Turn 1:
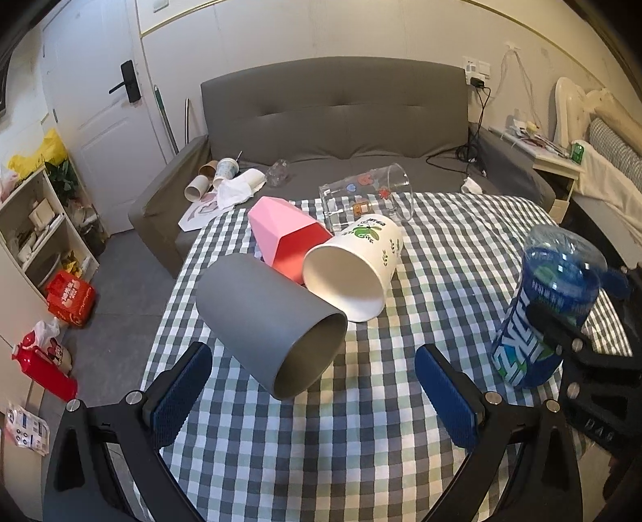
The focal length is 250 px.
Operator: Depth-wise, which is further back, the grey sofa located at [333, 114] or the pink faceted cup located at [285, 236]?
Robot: The grey sofa
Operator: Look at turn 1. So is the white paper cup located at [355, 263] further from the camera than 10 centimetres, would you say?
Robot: Yes
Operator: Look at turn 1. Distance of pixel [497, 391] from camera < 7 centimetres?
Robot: No
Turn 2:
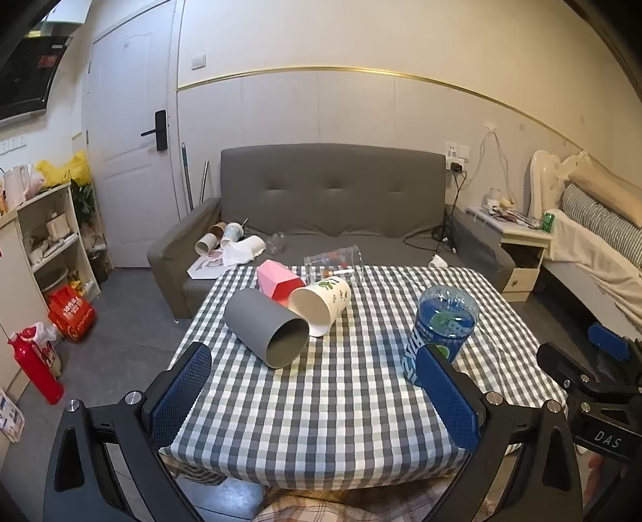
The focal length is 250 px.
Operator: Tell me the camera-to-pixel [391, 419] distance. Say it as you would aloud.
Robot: Twenty-two centimetres
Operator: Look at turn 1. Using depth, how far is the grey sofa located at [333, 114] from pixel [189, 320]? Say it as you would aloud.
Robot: Ninety-six centimetres
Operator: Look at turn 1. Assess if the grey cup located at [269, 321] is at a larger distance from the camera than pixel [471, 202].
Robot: No
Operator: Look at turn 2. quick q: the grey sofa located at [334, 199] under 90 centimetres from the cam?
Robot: No
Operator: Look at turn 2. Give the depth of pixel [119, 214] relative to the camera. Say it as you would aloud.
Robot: One hundred thirty-five centimetres
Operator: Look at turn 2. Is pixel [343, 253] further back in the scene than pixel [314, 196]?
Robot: No
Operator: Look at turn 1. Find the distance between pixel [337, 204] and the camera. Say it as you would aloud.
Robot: Twenty-six centimetres
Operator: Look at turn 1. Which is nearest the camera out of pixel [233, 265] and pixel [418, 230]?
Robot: Pixel [233, 265]
